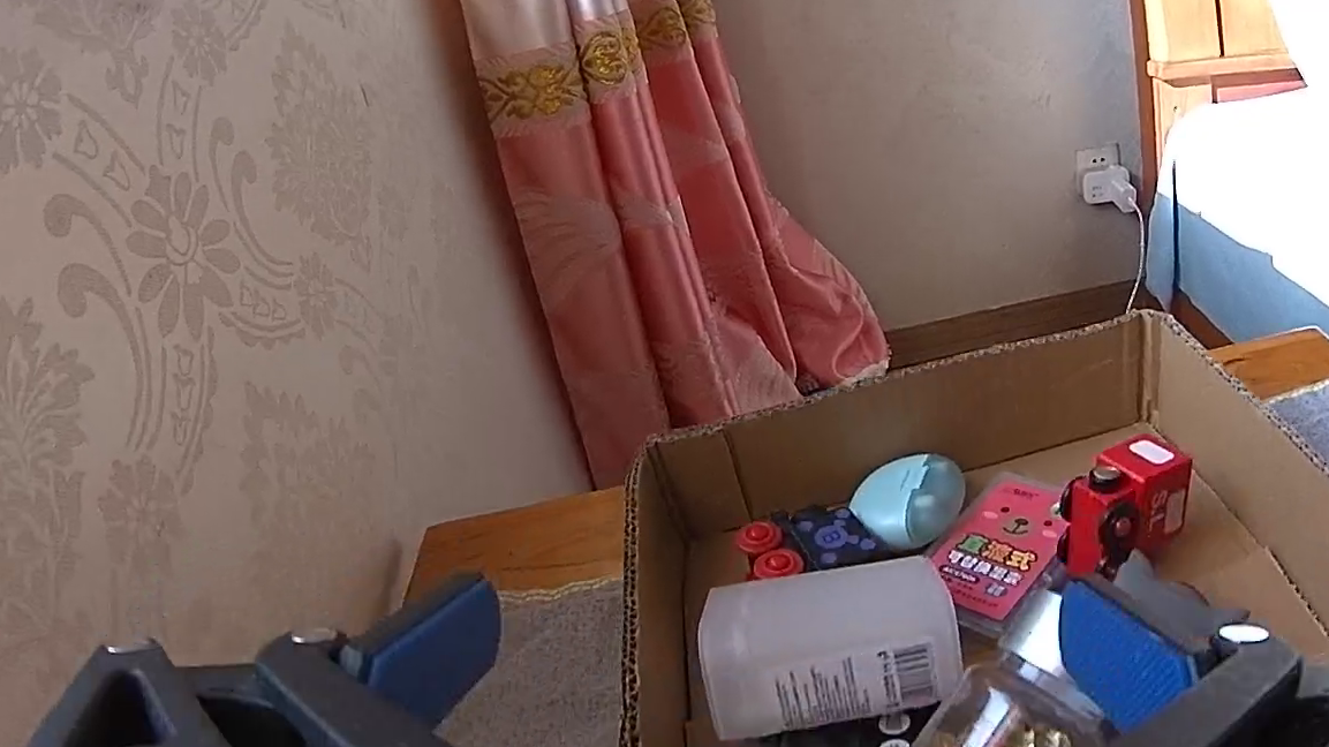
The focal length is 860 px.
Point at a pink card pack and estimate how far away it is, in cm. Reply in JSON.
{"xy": [1004, 537], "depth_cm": 34.3}
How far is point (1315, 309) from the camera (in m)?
0.912
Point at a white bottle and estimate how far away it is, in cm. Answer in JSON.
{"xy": [856, 641], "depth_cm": 24.9}
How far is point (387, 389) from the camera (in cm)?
50.8
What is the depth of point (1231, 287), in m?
1.120
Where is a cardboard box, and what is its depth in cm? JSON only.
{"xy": [1280, 537], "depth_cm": 29.6}
